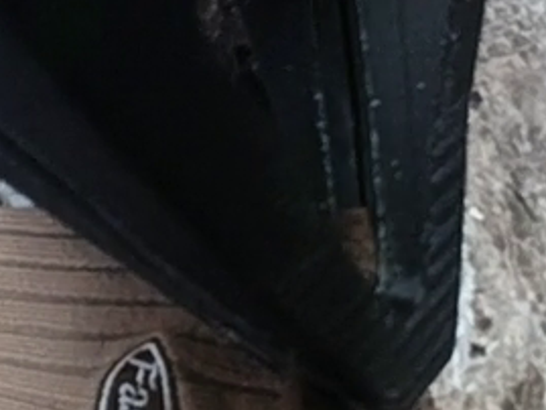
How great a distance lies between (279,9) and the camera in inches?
3.09

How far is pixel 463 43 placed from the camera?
0.07 metres

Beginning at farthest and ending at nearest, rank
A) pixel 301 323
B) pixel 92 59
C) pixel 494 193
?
1. pixel 494 193
2. pixel 301 323
3. pixel 92 59

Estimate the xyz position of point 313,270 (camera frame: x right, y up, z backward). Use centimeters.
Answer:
(0.4, -0.6, -6.5)

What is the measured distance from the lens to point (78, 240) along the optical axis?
0.12 metres

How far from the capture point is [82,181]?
0.05m

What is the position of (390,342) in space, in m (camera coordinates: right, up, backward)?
(0.013, -0.015, -0.077)

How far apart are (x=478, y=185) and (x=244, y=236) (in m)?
0.05

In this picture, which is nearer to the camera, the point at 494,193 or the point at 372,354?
the point at 372,354

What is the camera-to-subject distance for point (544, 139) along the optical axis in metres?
0.09

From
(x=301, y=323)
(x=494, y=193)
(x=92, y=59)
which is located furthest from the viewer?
(x=494, y=193)

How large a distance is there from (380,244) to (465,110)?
0.02m

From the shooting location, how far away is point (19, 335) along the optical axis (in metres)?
0.12

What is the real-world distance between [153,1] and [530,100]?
2.80 inches

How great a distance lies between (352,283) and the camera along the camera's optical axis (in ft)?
0.23

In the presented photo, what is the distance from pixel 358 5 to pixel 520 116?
0.114 ft

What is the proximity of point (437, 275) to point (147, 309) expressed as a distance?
0.05m

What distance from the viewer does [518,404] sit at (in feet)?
0.30

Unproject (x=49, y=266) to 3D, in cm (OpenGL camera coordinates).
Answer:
(-3.9, -1.1, -11.8)

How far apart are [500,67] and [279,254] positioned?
0.181 ft

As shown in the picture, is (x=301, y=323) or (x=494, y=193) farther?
(x=494, y=193)

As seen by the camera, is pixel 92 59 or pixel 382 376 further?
pixel 382 376

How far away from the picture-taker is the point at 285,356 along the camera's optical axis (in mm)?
74
